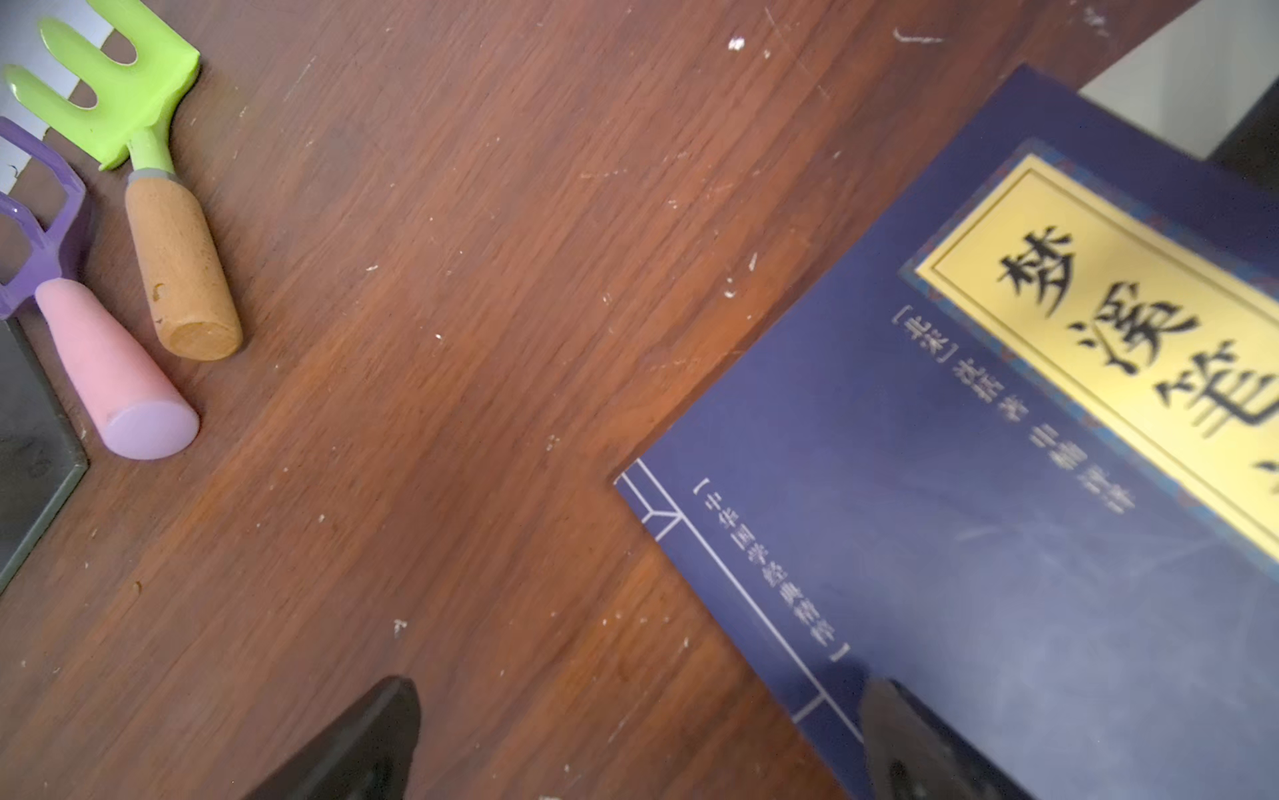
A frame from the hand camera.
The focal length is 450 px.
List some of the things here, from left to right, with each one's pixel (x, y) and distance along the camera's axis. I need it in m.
1. green toy garden fork: [194, 315]; 0.159 m
2. dark blue book: [1010, 463]; 0.099 m

